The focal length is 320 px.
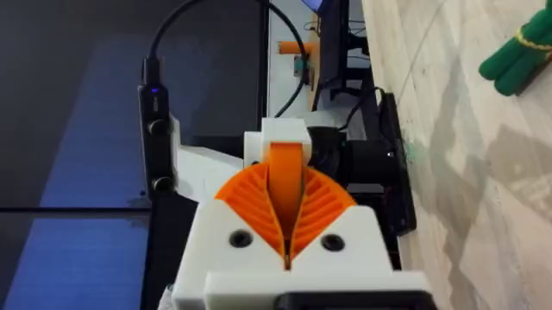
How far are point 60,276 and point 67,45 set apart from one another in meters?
1.648

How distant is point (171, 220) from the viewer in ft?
5.654

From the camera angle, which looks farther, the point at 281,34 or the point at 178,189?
the point at 281,34

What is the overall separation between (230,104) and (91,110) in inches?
39.56

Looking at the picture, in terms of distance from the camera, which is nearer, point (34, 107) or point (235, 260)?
point (235, 260)

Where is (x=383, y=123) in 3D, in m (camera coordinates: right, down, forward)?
(0.149, -0.039, 0.456)

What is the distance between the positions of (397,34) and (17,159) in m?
2.715

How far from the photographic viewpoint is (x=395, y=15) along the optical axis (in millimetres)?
449

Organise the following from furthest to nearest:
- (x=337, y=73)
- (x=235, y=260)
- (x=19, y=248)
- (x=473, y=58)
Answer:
1. (x=19, y=248)
2. (x=337, y=73)
3. (x=473, y=58)
4. (x=235, y=260)

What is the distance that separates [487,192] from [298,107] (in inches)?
70.03

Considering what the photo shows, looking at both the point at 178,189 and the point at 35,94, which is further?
the point at 35,94

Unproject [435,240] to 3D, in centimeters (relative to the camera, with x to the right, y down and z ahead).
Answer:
(16.5, 9.6, 33.5)

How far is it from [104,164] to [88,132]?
0.882ft

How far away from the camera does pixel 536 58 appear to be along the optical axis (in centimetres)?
19.2

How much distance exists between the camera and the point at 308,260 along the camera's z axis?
102 millimetres

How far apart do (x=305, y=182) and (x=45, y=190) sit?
2659 millimetres

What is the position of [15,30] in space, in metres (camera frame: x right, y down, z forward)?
(-1.954, -0.892, 2.334)

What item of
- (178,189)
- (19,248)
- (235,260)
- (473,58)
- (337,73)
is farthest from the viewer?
(19,248)

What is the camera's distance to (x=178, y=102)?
226.8cm

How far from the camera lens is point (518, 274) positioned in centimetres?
22.1

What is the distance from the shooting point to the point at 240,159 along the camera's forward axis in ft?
1.015

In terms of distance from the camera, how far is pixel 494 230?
0.245m

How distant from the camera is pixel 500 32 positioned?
0.240 m
